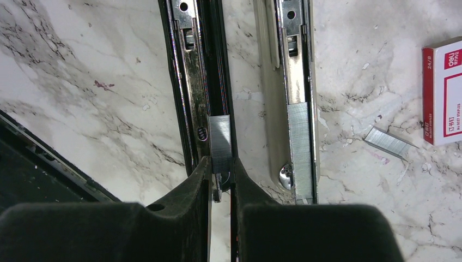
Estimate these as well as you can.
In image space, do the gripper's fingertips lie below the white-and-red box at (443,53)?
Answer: Yes.
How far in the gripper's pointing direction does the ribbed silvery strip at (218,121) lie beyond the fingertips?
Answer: For the fingertips to be even with the ribbed silvery strip at (218,121), the arm must advance 1.3 cm.
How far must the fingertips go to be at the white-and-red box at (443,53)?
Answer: The straight-line distance between the gripper tips and the white-and-red box is 14.8 cm.
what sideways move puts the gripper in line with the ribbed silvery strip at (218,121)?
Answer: For the fingers to line up with the ribbed silvery strip at (218,121), the hand should shift 0.3 cm left.
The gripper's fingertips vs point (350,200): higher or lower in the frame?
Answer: In the frame, the gripper's fingertips appear higher than point (350,200).
